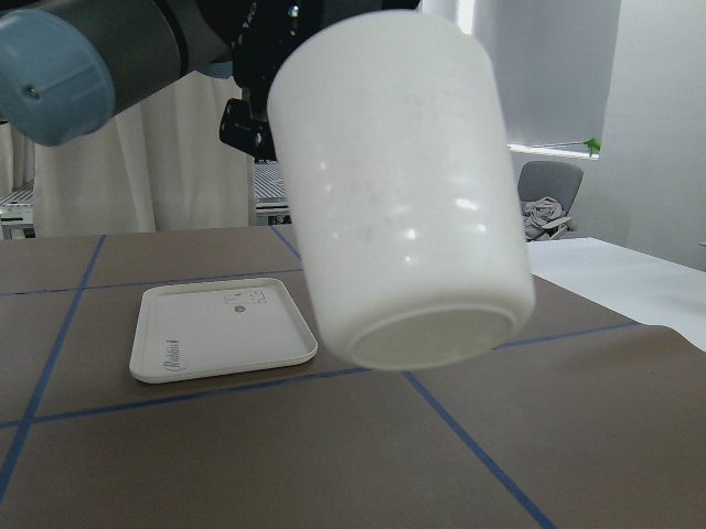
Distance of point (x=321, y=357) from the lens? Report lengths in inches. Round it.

roughly 25 inches

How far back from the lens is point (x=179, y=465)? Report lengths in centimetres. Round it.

roughly 44 centimetres

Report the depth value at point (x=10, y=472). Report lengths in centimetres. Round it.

roughly 43 centimetres

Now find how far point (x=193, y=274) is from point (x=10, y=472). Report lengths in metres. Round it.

roughly 0.54 metres

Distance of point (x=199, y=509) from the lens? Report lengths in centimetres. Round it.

roughly 39 centimetres

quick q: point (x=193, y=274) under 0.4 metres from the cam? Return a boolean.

false

